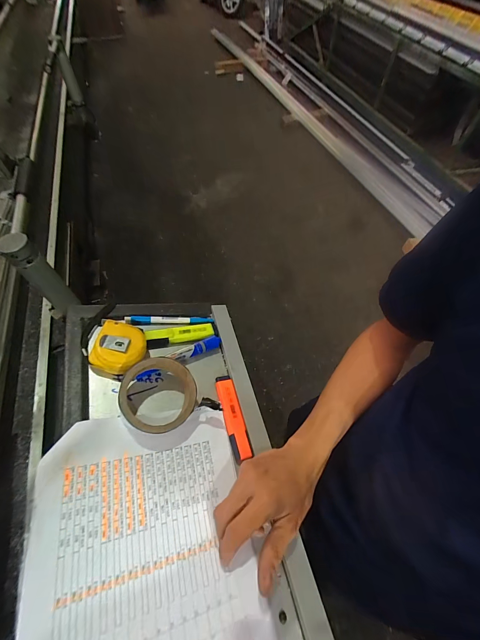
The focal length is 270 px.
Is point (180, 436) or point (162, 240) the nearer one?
point (180, 436)

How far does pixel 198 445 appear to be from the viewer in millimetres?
350

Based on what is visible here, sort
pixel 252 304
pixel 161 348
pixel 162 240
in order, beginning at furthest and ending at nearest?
1. pixel 162 240
2. pixel 252 304
3. pixel 161 348

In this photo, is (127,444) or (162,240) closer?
(127,444)

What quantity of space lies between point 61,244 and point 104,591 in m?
1.33

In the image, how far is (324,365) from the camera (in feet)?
4.69

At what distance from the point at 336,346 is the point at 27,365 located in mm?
1354

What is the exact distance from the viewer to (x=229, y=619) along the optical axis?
262 millimetres

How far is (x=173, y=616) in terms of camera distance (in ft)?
0.84

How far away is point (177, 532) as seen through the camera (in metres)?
0.29

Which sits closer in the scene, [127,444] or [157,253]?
[127,444]

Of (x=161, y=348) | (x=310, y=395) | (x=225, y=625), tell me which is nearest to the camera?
(x=225, y=625)

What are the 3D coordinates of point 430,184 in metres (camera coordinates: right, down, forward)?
(1.309, -0.929, 1.862)

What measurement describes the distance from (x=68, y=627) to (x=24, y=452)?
634mm

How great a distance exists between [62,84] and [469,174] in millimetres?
2486

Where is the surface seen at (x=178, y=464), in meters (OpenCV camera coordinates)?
(-0.075, 0.176, 0.331)

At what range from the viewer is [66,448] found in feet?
0.94

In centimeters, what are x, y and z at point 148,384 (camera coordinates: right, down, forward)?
(-12.6, 9.0, 37.6)

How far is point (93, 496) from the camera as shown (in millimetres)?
282

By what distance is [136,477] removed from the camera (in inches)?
12.15

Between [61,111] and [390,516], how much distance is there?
2.25 meters

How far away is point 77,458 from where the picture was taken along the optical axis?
0.29 metres

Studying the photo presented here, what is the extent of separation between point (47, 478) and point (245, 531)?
0.20 metres
